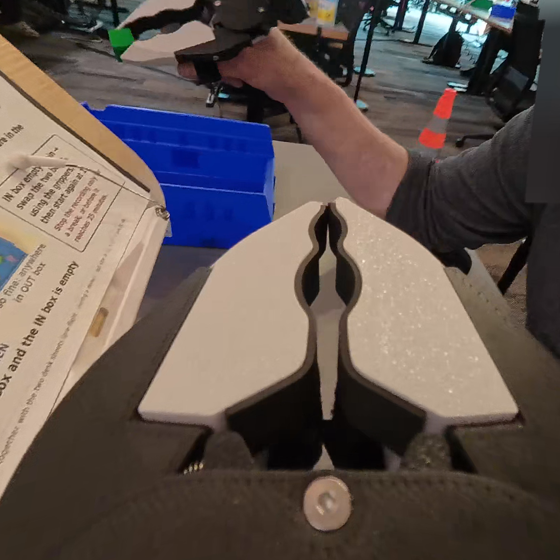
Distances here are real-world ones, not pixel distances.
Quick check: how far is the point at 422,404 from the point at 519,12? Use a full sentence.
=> In the real scene, the point at 422,404 and the point at 519,12 are separated by 3.381 m, point to point.
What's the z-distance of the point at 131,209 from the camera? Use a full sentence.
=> The point at 131,209 sits 0.299 m from the camera.
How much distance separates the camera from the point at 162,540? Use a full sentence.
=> Measured from the camera, the point at 162,540 is 0.052 m away.
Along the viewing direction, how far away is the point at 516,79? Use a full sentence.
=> In this image, the depth of the point at 516,79 is roughly 2.293 m.
